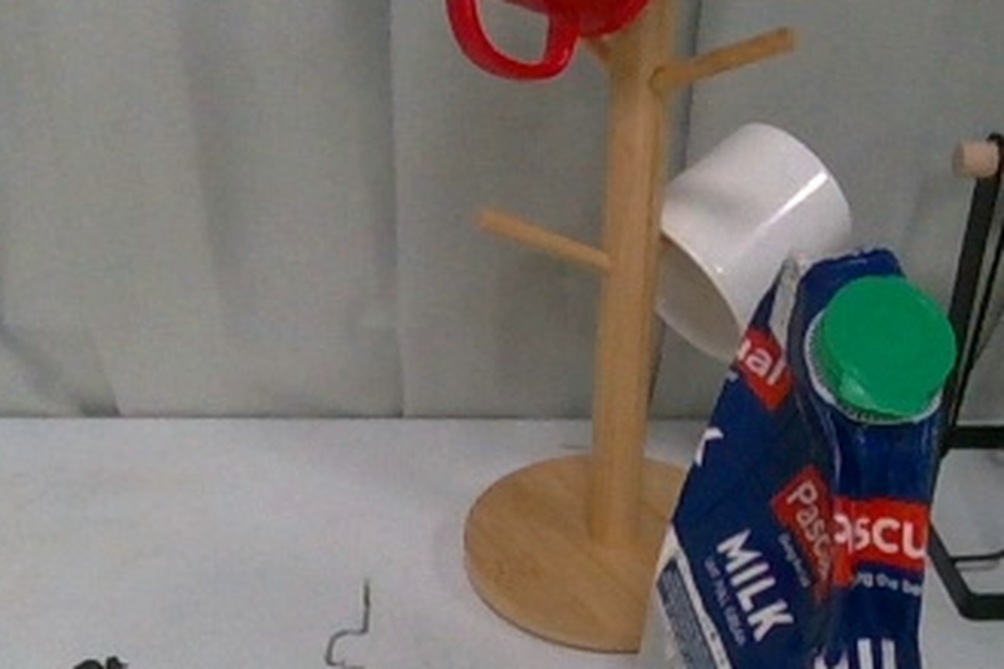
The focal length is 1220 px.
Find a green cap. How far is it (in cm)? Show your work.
Location: (883, 337)
Endpoints: (833, 298), (935, 400)
Apparent span = √((935 − 833)² + (400 − 298)²) = 144 px
Real span ≈ 3.1 cm
Depth = focal length × real span / apparent span = 1220 × 3.1 / 144 = 26.3 cm
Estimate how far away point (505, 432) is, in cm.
60.9
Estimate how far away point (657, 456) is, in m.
0.59
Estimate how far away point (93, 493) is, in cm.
56.3
